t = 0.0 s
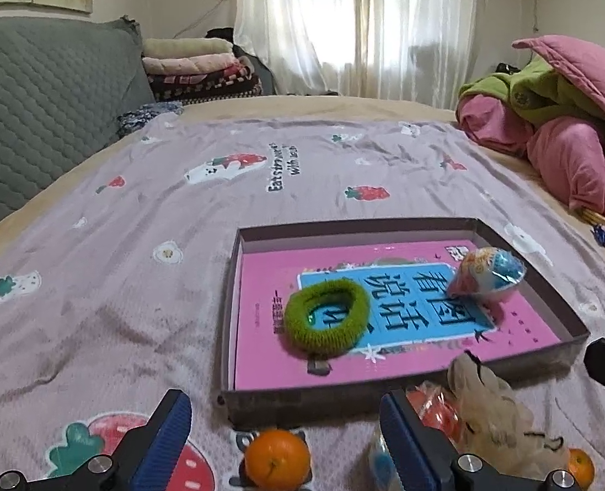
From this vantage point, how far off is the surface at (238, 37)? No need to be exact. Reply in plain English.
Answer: Estimated at 2.3 m.
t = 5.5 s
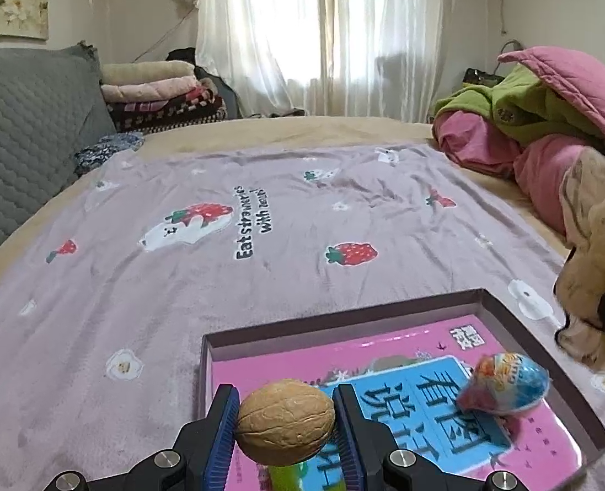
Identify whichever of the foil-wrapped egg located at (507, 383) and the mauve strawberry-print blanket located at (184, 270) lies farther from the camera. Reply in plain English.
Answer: That's the mauve strawberry-print blanket.
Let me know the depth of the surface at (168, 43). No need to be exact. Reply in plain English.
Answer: About 2.2 m.
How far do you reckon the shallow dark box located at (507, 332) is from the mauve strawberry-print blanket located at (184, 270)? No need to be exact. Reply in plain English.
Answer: Around 0.4 m.
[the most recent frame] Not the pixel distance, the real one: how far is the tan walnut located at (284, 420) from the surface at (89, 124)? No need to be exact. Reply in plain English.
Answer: That's roughly 1.6 m.
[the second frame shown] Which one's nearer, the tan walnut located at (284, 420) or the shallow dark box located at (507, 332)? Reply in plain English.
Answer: the tan walnut
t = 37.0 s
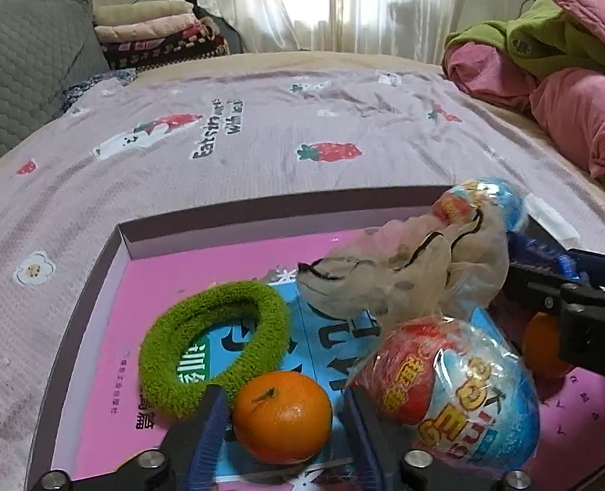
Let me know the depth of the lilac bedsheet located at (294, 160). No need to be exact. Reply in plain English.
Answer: Roughly 0.4 m from the viewpoint.
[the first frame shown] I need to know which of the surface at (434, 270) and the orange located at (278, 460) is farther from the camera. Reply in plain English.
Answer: Looks like the surface at (434, 270).
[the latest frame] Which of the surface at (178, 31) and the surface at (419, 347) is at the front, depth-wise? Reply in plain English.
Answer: The surface at (419, 347) is in front.
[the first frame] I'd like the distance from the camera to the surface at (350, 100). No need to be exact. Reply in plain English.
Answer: It's 1.5 m away.
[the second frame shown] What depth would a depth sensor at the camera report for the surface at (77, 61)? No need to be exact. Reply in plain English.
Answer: Depth: 1.2 m.
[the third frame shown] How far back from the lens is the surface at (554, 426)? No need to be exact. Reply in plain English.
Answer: Approximately 0.1 m.
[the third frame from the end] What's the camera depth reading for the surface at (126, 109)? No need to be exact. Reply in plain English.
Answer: 1.3 m.
